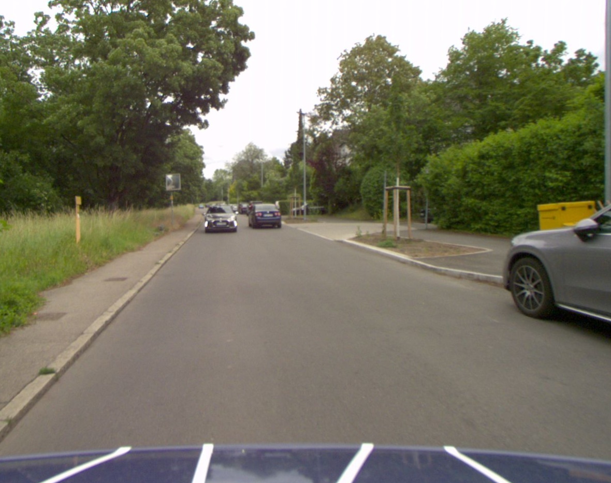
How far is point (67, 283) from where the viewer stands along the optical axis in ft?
28.7

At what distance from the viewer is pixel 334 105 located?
41.7m

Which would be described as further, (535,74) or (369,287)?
(535,74)

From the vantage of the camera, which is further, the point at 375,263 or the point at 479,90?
the point at 479,90

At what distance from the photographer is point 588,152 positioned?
551 inches

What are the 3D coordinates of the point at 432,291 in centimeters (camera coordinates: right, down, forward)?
(208, 85, 903)

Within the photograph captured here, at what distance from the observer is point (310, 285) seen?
9539mm

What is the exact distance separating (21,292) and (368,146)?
27988 millimetres

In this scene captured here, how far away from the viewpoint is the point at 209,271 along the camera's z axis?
11369mm

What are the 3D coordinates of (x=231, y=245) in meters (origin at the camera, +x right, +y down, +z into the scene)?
(-2.99, 0.14, 18.01)

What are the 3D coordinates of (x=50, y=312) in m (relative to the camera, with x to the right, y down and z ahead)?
(-3.89, 1.10, 6.62)

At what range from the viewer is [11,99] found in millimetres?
24808

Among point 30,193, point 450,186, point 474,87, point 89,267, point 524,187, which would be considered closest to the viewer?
point 89,267

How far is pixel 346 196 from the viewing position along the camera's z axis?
40657mm

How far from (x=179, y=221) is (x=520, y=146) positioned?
22.0m

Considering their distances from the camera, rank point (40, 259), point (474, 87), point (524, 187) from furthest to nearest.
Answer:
point (474, 87)
point (524, 187)
point (40, 259)

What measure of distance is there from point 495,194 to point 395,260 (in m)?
8.00

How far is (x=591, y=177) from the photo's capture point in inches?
622

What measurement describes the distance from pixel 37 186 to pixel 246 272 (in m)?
20.6

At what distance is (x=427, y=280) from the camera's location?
10309 mm

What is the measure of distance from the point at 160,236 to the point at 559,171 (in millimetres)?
15116

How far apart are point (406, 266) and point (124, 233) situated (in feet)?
38.3

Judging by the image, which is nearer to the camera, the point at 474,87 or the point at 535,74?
the point at 535,74
